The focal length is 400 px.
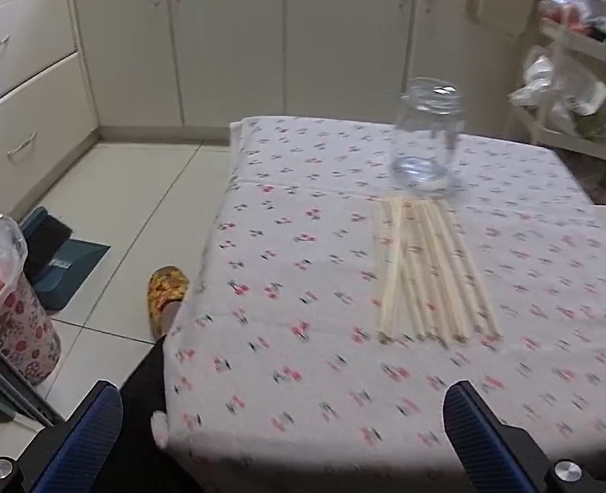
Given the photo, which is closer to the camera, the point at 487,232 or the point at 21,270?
the point at 487,232

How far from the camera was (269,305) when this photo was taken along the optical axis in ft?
1.075

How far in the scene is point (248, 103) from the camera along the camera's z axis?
1288 mm

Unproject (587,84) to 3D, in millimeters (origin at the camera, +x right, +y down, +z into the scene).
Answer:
(736, -428, 779)

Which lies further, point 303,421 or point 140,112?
point 140,112

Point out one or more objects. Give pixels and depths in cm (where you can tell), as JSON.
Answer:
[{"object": "plastic bag", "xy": [4, 292], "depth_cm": 54.5}, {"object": "cherry-print tablecloth", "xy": [316, 370], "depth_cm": 28.3}, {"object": "dustpan", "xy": [62, 256], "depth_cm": 87.8}, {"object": "empty clear glass jar", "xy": [428, 136]}]

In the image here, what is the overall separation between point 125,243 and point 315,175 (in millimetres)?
737

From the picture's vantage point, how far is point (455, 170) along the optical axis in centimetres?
52.2

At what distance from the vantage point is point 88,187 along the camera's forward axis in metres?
1.217

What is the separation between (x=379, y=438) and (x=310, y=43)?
3.763ft

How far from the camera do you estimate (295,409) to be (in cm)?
25.7

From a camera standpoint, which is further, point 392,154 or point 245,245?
point 392,154

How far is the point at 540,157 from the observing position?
0.571 metres

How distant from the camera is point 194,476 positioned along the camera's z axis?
24.0 centimetres

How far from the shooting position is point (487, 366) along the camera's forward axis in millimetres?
291

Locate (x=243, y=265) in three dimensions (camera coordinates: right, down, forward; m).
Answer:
(-0.054, 0.017, 0.362)

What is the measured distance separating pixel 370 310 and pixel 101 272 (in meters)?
0.837

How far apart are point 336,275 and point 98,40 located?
1.331m
